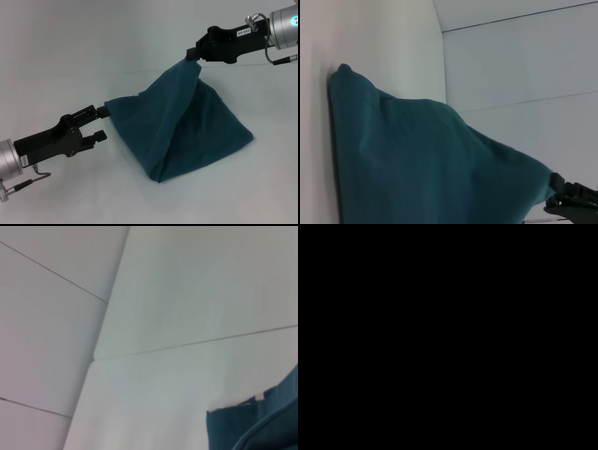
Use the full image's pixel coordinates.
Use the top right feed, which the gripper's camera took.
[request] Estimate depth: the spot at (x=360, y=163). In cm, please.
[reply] 24.7
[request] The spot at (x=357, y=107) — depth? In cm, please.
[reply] 25.9
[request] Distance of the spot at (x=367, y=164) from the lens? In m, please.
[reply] 0.249
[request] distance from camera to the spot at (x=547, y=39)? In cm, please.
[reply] 103.0
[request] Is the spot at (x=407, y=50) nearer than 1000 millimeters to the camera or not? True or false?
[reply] True.
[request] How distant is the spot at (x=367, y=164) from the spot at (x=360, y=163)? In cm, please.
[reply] 0.6
